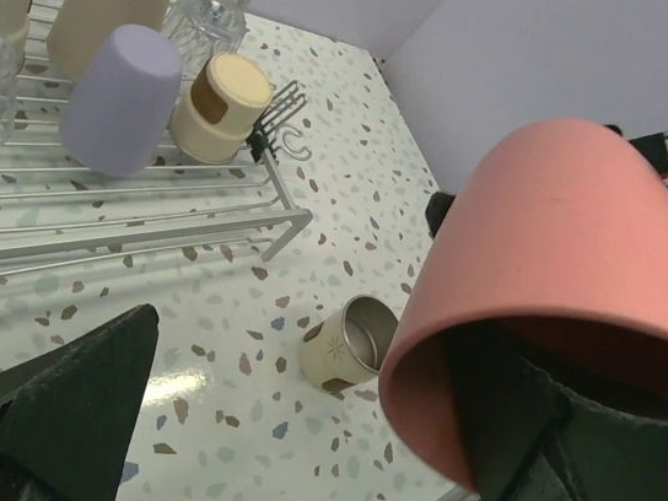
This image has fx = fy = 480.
distance left right from fingers to the rack at pixel x=33, y=210 (inches)?
Something like 9.1 in left.
distance left right from fingers to the coral-pink cup (inches)?
Something like 2.2 in right.
What distance along the pointing axis separates the jaws from the rack at pixel x=33, y=210 (inches)?
7.7 in more.
